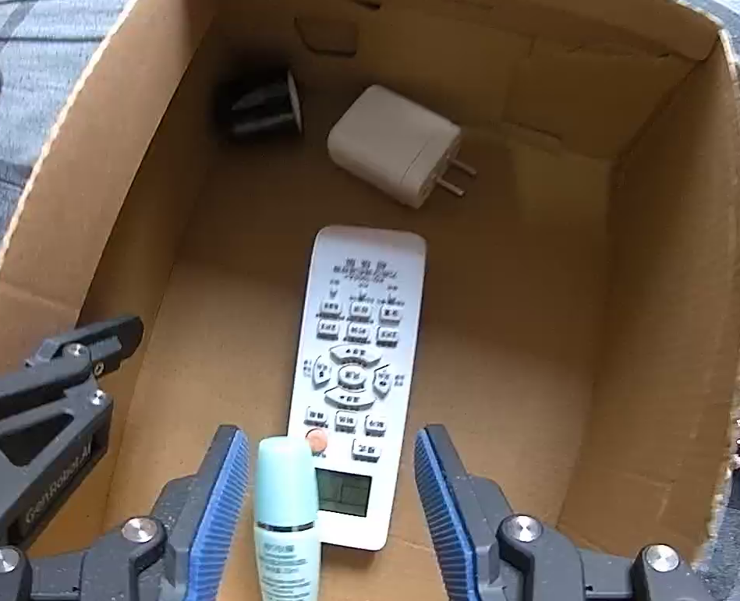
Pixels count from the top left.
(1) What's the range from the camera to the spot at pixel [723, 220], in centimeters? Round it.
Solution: That's 12 centimeters.
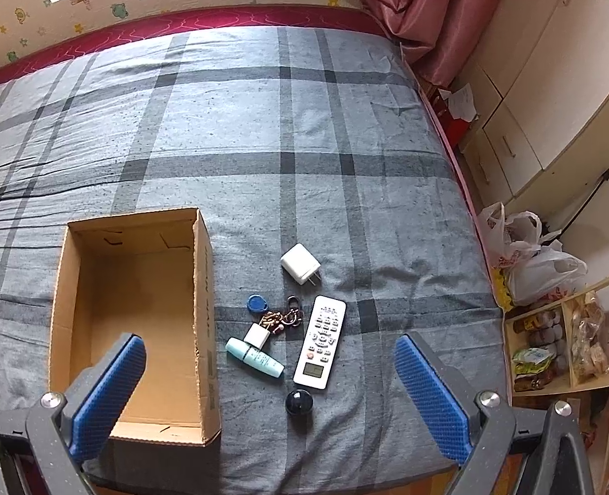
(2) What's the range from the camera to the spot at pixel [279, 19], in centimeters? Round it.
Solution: That's 87 centimeters.
